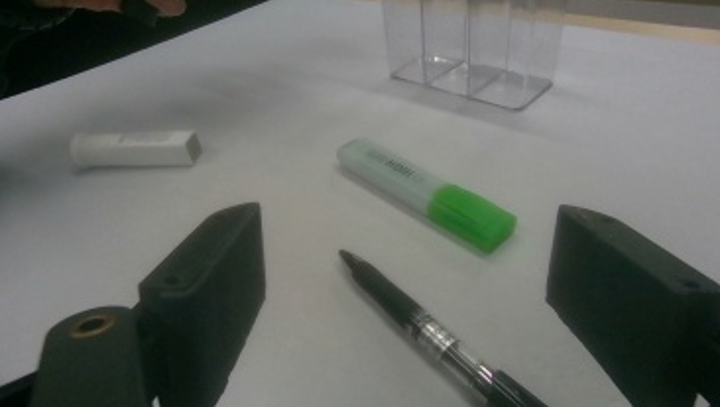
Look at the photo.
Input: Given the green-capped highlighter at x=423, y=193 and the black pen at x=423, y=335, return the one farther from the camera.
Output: The green-capped highlighter
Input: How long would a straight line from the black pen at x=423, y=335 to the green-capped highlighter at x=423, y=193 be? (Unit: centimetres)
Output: 8 cm
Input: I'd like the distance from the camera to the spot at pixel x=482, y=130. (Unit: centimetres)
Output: 29 cm
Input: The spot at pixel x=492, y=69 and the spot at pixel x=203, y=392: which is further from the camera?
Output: The spot at pixel x=492, y=69
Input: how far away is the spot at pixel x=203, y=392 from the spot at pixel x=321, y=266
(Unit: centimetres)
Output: 15 cm
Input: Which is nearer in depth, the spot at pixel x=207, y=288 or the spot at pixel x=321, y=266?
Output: The spot at pixel x=207, y=288
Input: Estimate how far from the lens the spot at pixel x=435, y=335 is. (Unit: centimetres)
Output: 17 cm
